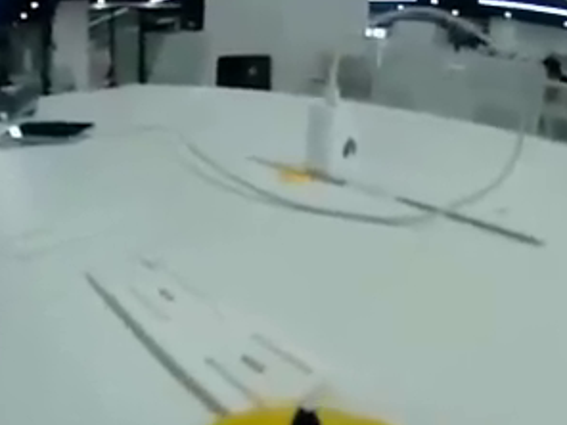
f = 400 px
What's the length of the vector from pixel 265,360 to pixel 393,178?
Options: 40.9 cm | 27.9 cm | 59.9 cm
27.9 cm
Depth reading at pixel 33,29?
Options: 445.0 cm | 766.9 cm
445.0 cm
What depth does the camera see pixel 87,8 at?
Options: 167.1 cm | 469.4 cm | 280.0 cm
469.4 cm
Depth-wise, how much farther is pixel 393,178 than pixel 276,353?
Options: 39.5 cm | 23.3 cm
23.3 cm
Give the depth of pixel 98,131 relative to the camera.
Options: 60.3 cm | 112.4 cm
60.3 cm
